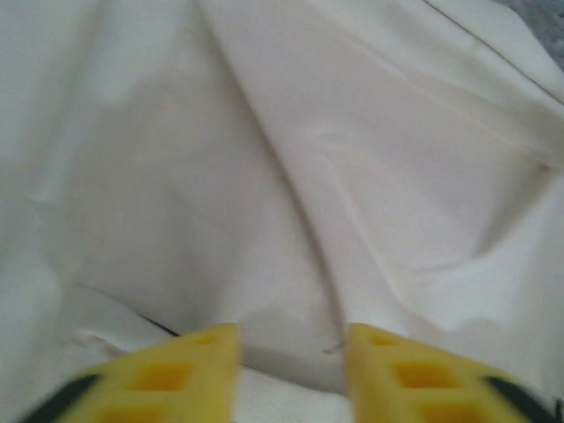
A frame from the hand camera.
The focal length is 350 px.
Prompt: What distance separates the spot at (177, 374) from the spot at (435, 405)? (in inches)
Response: 2in.

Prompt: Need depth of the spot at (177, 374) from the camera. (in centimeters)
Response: 7cm.

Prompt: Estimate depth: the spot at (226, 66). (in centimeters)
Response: 15cm.

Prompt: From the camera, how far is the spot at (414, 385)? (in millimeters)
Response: 71mm.

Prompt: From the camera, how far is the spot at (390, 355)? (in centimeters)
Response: 7cm.

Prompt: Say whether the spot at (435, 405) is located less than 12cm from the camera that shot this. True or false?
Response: True.

